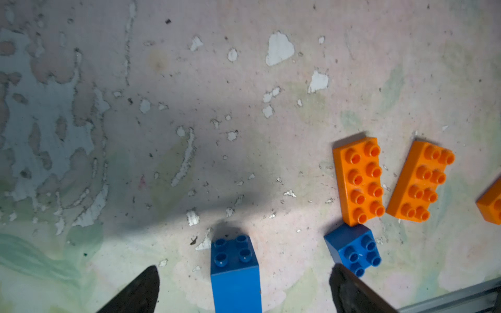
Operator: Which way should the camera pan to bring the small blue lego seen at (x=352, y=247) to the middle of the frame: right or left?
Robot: Right.
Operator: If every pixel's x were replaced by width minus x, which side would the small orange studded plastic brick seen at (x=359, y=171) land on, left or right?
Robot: Left.
